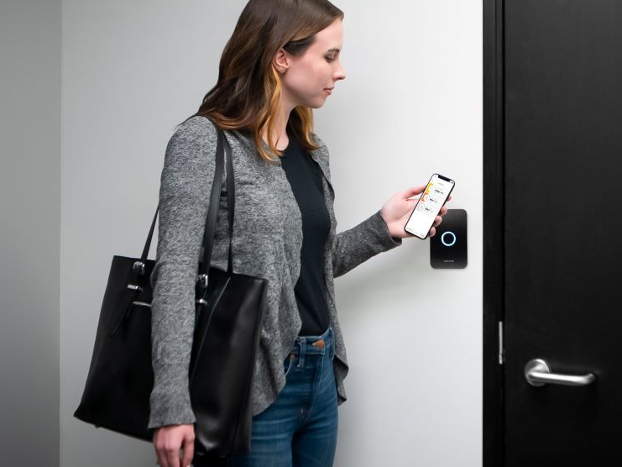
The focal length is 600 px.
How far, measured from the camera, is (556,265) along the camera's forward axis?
50.6 inches

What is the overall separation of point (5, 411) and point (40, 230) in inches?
20.6

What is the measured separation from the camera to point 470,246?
1365 millimetres

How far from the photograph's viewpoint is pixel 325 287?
1.28m

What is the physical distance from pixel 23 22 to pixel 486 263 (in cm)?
143

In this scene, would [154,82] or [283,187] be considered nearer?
[283,187]

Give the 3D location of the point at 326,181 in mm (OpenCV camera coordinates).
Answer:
(33, -114, 1321)

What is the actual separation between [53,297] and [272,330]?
42.2 inches

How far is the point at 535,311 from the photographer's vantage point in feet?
4.28

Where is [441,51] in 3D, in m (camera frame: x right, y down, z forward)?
(0.30, -0.42, 1.39)

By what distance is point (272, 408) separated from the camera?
3.52 feet

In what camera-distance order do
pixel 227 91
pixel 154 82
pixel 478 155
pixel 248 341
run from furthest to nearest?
pixel 154 82 → pixel 478 155 → pixel 227 91 → pixel 248 341

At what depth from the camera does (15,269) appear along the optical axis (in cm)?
167

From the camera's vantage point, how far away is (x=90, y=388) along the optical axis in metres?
1.03

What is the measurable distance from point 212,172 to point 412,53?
650 millimetres

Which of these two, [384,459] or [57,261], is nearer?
[384,459]

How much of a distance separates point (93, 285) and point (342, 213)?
832 mm

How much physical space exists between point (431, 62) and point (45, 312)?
132cm

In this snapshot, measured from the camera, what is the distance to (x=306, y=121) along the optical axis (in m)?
1.35

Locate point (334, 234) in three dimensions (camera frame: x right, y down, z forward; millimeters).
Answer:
(50, 3, 1294)

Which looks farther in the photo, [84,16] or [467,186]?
[84,16]

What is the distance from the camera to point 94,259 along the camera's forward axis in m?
1.80

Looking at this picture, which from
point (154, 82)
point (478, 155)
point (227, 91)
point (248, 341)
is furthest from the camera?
point (154, 82)
